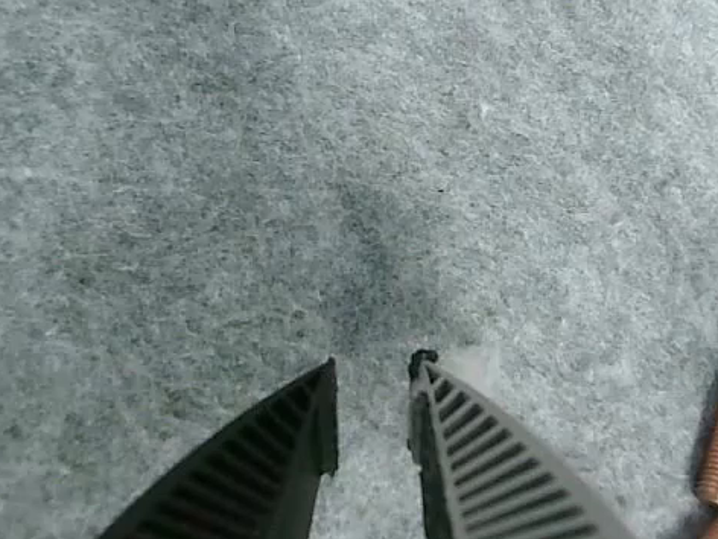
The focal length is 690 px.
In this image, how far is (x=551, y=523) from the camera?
0.09 metres

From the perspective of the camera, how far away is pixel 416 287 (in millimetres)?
165

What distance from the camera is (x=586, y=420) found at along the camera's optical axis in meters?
0.17

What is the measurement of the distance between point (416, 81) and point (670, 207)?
3.08 inches

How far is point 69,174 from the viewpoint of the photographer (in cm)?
15.5

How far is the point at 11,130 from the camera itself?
0.15 m

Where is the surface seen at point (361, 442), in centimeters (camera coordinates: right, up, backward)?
(0.1, -3.8, -15.2)

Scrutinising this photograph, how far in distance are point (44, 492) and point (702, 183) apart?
0.595ft

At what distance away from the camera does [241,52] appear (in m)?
0.17

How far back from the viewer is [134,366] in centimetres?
14.6

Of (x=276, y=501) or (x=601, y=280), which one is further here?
(x=601, y=280)

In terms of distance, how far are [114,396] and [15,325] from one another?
0.081 ft

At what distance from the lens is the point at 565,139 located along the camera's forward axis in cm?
18.7

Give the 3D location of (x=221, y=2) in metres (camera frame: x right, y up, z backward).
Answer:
(-0.034, 0.067, -0.175)

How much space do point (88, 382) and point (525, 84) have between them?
0.440ft

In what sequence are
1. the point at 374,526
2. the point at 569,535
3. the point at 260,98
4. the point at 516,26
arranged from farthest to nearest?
the point at 516,26, the point at 260,98, the point at 374,526, the point at 569,535

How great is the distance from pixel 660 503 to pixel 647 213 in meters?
0.07

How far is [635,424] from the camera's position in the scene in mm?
168

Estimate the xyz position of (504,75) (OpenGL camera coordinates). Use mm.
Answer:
(40, 53, -189)

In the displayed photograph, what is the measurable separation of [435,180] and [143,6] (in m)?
0.08

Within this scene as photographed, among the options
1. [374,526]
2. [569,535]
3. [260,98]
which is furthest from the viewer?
[260,98]

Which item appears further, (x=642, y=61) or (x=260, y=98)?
(x=642, y=61)

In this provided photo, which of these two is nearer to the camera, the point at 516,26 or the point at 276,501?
the point at 276,501
